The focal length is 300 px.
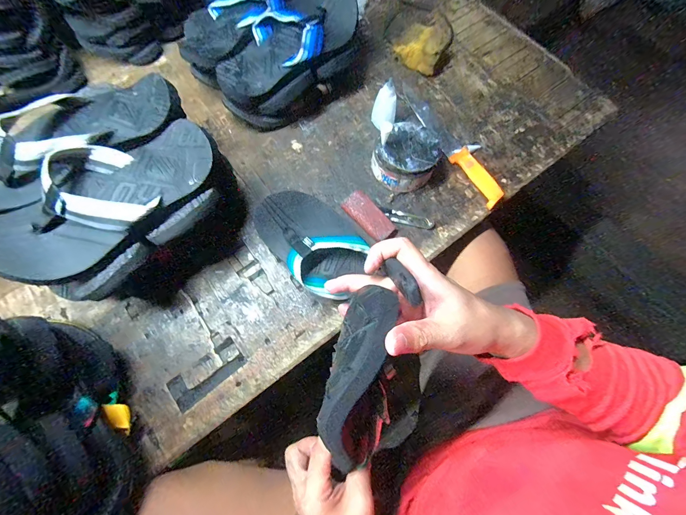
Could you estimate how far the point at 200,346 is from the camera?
0.415m

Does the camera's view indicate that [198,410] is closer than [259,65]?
Yes

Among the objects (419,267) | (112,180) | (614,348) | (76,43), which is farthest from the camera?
(76,43)

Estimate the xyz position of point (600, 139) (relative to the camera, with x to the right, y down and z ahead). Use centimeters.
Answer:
(47.1, -21.6, 54.0)

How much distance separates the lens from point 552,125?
55.1 cm

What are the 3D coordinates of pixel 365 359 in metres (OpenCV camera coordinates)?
(0.016, 0.072, 0.208)

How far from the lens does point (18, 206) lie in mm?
348

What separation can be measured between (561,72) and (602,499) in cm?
72.8

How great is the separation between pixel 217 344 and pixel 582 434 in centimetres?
42.5

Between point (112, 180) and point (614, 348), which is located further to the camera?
point (112, 180)

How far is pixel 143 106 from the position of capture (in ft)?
1.298

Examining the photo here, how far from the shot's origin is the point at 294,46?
0.485 m

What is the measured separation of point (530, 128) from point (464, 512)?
0.599 metres

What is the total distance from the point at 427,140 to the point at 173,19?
56.2cm

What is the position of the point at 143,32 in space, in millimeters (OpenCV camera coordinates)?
(-387, -436, 570)

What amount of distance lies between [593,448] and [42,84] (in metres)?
0.963

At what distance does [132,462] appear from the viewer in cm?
35.0

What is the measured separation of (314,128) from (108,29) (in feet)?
1.402

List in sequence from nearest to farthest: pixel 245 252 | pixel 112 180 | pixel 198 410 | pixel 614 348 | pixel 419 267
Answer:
pixel 419 267, pixel 614 348, pixel 112 180, pixel 198 410, pixel 245 252

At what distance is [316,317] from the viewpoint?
1.416 feet

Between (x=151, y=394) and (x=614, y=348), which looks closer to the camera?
(x=614, y=348)

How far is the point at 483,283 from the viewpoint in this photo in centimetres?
49.2

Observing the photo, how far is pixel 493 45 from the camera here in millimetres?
621
